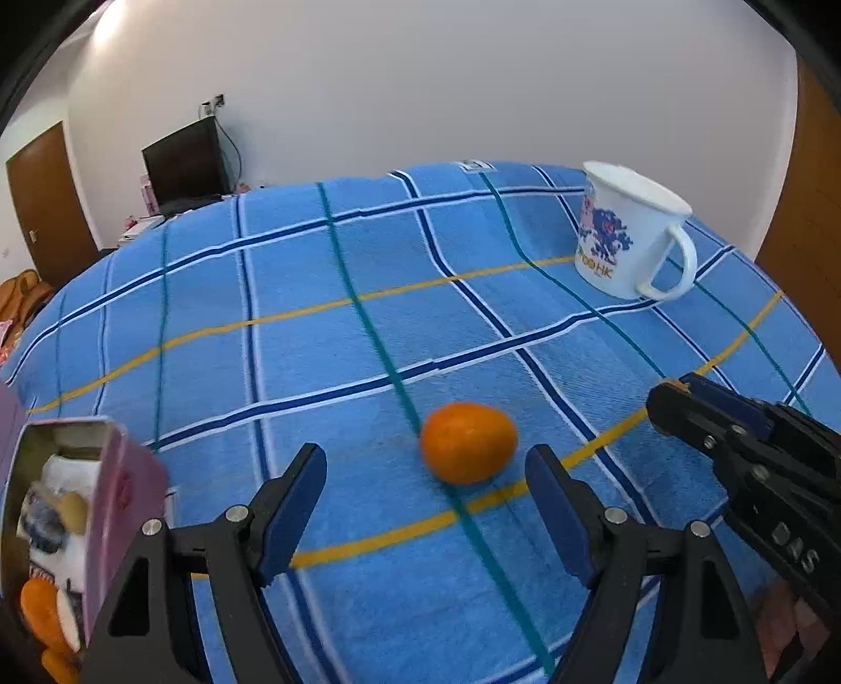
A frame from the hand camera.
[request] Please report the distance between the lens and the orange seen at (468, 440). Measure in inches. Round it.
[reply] roughly 5 inches
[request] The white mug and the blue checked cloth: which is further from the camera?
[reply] the white mug
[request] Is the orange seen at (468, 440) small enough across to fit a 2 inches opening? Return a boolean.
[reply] true
